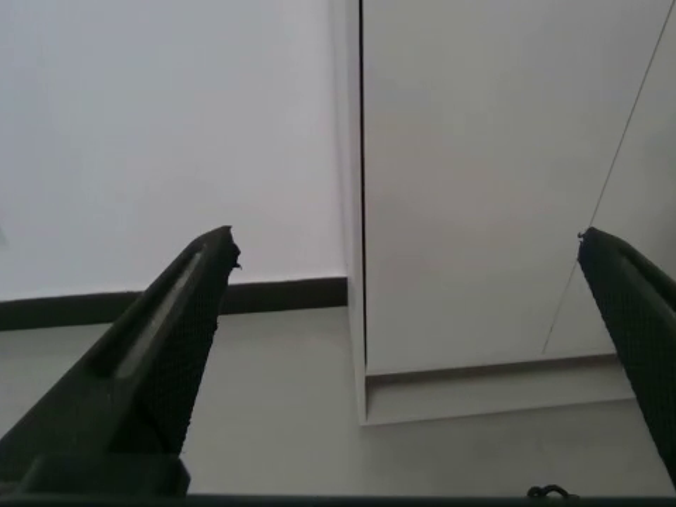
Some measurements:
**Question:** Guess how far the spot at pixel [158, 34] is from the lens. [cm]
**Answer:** Approx. 42.9 cm.

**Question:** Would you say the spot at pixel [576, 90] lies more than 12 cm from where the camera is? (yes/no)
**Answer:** Yes.

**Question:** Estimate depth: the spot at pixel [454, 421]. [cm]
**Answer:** Approx. 50.3 cm.

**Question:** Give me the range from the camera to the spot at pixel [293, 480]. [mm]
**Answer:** Approx. 470 mm.

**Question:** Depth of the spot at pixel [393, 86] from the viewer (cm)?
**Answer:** Approx. 26.2 cm.

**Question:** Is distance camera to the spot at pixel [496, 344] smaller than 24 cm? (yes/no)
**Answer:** No.

